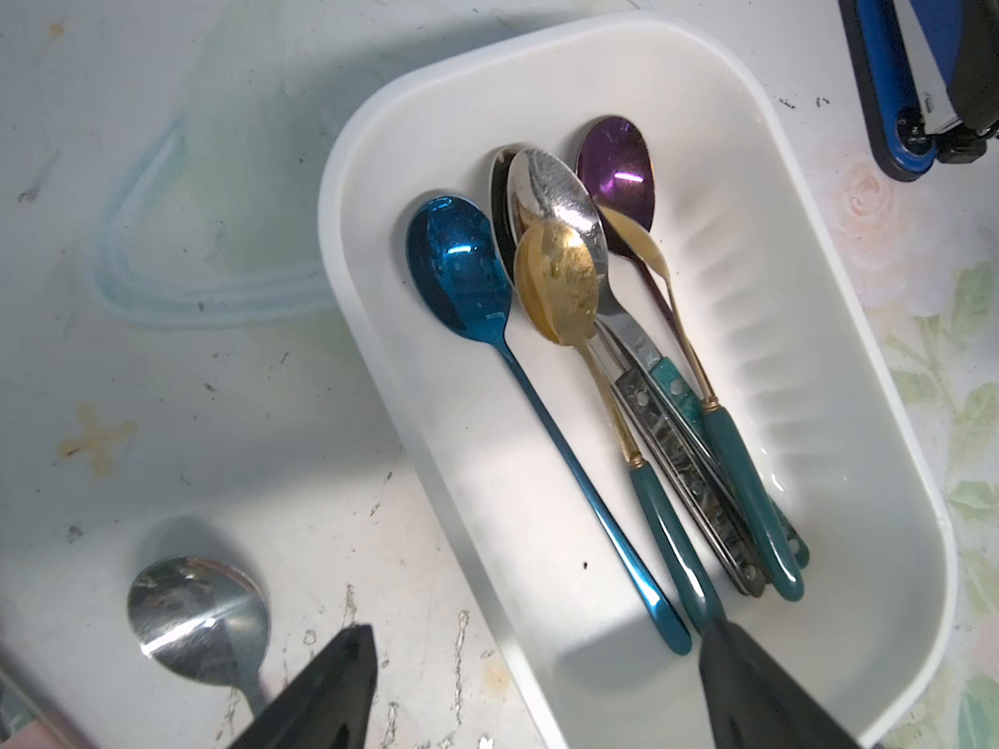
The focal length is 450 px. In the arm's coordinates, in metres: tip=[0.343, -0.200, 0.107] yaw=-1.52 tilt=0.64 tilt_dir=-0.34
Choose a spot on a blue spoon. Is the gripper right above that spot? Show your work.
Blue spoon: pixel (467, 275)
Where the gripper would land: (480, 525)
Offset right in the picture ~ -0.009 m
Offset up in the picture ~ 0.092 m
Picture right, in the arm's axes = (cos(yaw), sin(yaw)) = (cos(-1.52), sin(-1.52)) = (0.051, -0.999)
Picture up, in the arm's axes = (-sin(yaw), cos(yaw)) = (0.999, 0.051)
Move = offset right * picture right + offset up * picture up = -0.009 * (0.051, -0.999) + 0.092 * (0.999, 0.051) = (0.091, 0.014) m
Target = tip + move = (0.343, -0.200) + (0.091, 0.014) = (0.434, -0.186) m
Distance to move = sqrt(0.091**2 + 0.014**2) = 0.092 m
Lined up (within 0.02 m)? 0.092 >= 0.02, so no
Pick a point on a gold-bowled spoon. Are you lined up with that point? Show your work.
Gold-bowled spoon: pixel (559, 281)
Where the gripper would land: (480, 525)
Offset right in the picture ~ 0.025 m
Offset up in the picture ~ 0.090 m
Picture right, in the arm's axes = (cos(yaw), sin(yaw)) = (cos(-1.52), sin(-1.52)) = (0.051, -0.999)
Picture up, in the arm's axes = (-sin(yaw), cos(yaw)) = (0.999, 0.051)
Move = offset right * picture right + offset up * picture up = 0.025 * (0.051, -0.999) + 0.090 * (0.999, 0.051) = (0.091, -0.020) m
Target = tip + move = (0.343, -0.200) + (0.091, -0.020) = (0.434, -0.220) m
Distance to move = sqrt(0.091**2 + (-0.020)**2) = 0.093 m
Lined up (within 0.02 m)? 0.093 >= 0.02, so no
